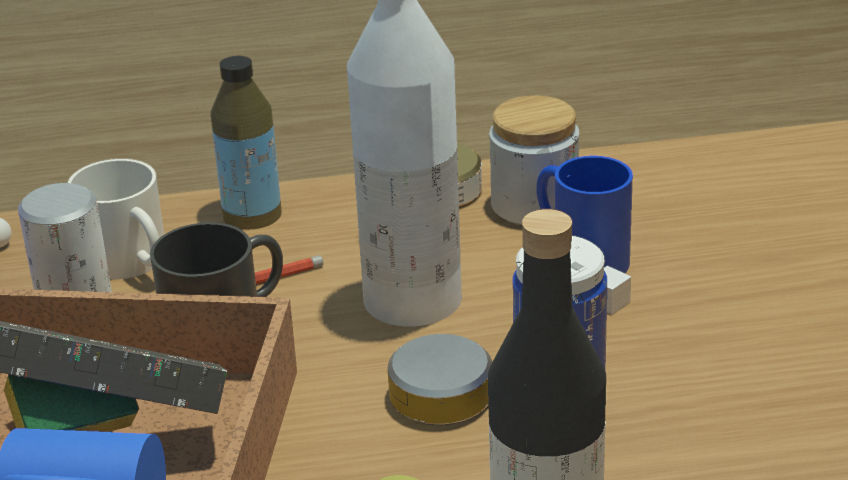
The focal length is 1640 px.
The distance between the lens and the surface at (722, 251) is 1.51 m.
The jar near (528, 151) and the can near (64, 239) are 0.43 m apart.
The bottle near (245, 149) is at a depth of 1.53 m.
